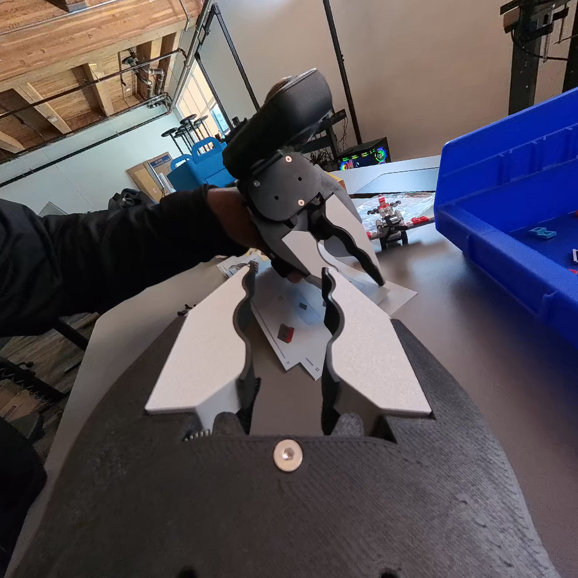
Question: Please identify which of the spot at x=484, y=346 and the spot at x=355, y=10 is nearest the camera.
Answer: the spot at x=484, y=346

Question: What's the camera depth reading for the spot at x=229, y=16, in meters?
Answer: 3.22 m

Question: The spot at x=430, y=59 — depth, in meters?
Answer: 2.04 m

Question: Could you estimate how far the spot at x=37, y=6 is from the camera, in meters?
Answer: 2.92 m

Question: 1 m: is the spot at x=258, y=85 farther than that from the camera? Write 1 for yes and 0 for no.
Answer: 1

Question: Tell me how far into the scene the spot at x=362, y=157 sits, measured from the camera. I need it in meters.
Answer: 2.34 m

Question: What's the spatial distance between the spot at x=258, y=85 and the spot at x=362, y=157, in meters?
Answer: 2.40 m

